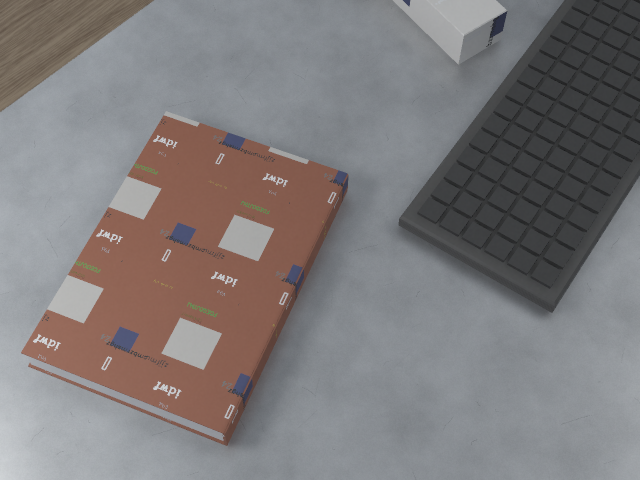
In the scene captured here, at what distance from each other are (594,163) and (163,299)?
0.341 m

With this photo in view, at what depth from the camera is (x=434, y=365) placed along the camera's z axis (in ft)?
2.494

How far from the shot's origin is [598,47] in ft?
2.914

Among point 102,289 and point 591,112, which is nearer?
point 102,289

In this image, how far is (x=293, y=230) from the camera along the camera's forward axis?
78.8 cm

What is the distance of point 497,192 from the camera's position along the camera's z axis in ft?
2.672

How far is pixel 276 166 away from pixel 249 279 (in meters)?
0.098

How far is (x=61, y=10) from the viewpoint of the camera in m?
1.863

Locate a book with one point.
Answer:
[189,276]

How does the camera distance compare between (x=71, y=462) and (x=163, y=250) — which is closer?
(x=71, y=462)

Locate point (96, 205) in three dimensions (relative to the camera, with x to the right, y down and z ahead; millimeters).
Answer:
(-169, -26, 824)

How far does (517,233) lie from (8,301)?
1.217 ft

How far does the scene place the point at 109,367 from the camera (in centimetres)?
73.1

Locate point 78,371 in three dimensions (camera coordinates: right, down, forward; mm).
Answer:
(-162, 88, 729)

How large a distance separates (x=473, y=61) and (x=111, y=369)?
394mm

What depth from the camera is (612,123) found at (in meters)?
0.849

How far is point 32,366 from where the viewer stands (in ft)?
2.476

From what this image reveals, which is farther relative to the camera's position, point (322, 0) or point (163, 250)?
point (322, 0)
